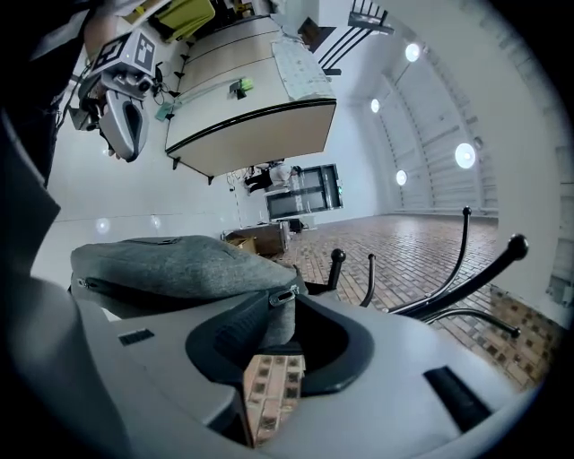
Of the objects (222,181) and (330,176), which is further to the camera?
(330,176)

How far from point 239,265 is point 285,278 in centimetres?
5.4

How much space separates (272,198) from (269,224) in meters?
2.490

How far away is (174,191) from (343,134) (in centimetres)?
452.7

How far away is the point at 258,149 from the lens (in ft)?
4.470

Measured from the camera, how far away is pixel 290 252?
6.081ft

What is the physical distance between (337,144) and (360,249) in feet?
11.786

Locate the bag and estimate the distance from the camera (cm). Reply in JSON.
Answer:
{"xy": [171, 264], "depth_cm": 9.0}

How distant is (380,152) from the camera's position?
339.7 centimetres

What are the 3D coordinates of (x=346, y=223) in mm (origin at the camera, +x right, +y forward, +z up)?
(1552, 3281, 110)

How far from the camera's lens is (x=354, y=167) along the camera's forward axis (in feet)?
11.890

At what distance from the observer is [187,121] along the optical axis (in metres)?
0.916

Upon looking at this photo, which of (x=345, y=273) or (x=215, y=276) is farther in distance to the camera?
(x=345, y=273)

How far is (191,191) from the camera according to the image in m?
1.380

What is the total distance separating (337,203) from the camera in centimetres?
385.3

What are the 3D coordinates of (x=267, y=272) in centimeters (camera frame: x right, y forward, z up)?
(-1.6, 11.7, -4.0)

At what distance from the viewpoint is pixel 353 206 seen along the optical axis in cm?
378.5

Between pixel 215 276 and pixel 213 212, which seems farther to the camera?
pixel 213 212
